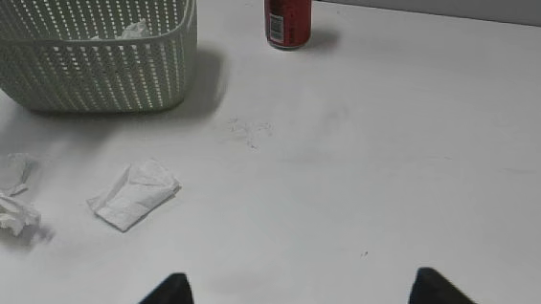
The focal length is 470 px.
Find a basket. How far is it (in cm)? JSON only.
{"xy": [106, 67], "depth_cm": 42.7}
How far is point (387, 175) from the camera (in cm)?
44.2
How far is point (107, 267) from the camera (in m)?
0.37
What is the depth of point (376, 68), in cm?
54.5
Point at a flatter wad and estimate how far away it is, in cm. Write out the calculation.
Position in the image: (135, 194)
Edge pixels: (101, 218), (166, 170)
Span in the image = sqrt((166 - 101)**2 + (218 - 170)**2) = 81 px
Physical span ~ 6.8 cm
Depth = focal length * physical span / span in the image = 470 * 6.8 / 81 = 39.5 cm
